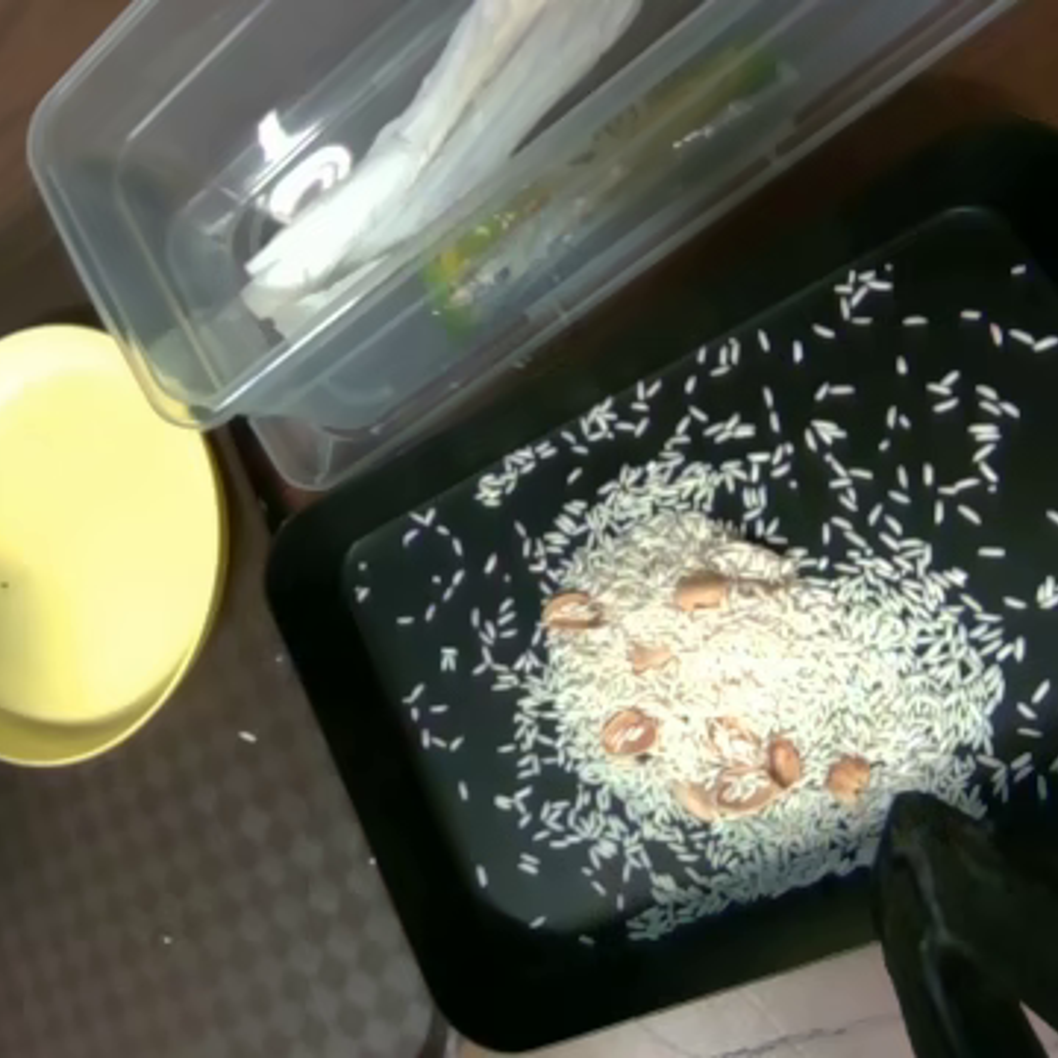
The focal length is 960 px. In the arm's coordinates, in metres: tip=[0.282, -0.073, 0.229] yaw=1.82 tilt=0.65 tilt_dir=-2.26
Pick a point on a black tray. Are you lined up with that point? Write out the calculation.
Black tray: at (997, 195)
Going straight down, the gripper lands at: (690, 690)
Offset right in the picture: about 0.091 m
Offset up in the picture: about 0.146 m
Picture right, in the arm's axes = (cos(yaw), sin(yaw)) = (cos(1.82), sin(1.82)) = (-0.247, 0.969)
Picture up, in the arm's axes = (-sin(yaw), cos(yaw)) = (-0.969, -0.247)
Move = offset right * picture right + offset up * picture up = 0.091 * (-0.247, 0.969) + 0.146 * (-0.969, -0.247) = (-0.164, 0.052) m
Target = tip + move = (0.282, -0.073) + (-0.164, 0.052) = (0.118, -0.021) m
Length of the move = sqrt((-0.164)^2 + 0.052^2) = 0.172 m
Lined up (within 0.02 m)? 0.172 >= 0.02, so no
